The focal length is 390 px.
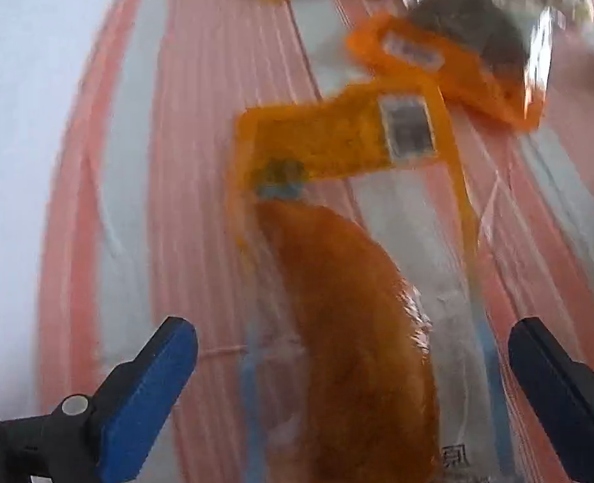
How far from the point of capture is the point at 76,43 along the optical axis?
202mm

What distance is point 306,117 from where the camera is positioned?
16.9cm

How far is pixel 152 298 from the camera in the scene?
14.5 centimetres

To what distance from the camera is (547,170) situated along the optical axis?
14.9 centimetres

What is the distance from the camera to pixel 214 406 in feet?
0.41

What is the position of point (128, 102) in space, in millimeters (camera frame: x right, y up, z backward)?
(-97, 75, -197)

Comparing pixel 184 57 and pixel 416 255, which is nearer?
pixel 416 255

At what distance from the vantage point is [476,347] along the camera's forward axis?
12.3 cm

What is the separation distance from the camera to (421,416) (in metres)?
0.10

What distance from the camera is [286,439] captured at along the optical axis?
0.12 m

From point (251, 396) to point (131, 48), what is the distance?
22.1cm

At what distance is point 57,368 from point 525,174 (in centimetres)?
21.7

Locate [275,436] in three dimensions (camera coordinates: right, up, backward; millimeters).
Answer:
(-9, -64, -119)

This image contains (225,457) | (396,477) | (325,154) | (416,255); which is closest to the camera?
(396,477)

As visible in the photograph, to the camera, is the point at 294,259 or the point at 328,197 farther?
the point at 328,197

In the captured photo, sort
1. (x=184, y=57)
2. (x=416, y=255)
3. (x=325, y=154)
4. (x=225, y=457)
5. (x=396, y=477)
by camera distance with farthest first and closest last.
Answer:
(x=184, y=57) → (x=325, y=154) → (x=416, y=255) → (x=225, y=457) → (x=396, y=477)

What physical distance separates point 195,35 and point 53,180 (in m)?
0.12

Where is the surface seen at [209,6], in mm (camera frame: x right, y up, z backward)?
(-66, 159, -232)

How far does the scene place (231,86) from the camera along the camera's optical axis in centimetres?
19.1

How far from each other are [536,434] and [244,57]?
224mm

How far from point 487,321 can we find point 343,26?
0.586 ft

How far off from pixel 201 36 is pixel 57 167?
0.12 meters

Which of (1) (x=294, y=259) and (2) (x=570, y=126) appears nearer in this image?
(1) (x=294, y=259)
